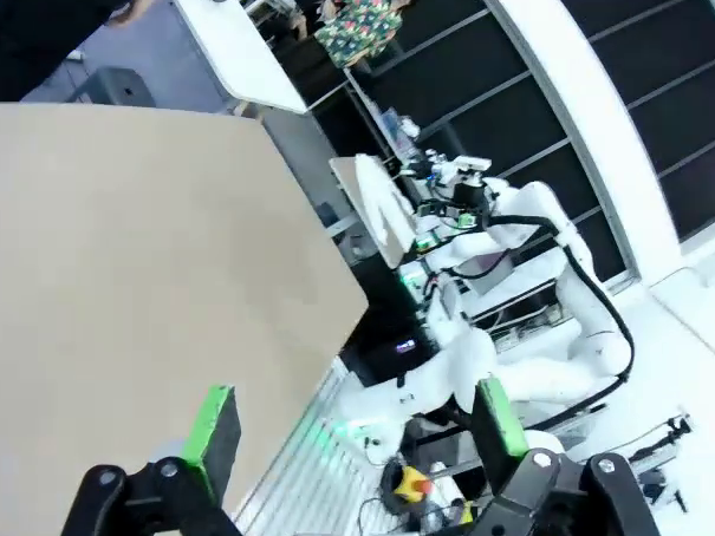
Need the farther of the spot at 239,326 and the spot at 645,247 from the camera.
the spot at 645,247
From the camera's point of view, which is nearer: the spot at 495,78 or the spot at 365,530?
the spot at 365,530
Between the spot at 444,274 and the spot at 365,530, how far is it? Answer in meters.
about 1.98 meters
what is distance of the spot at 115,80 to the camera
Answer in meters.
about 1.32 meters
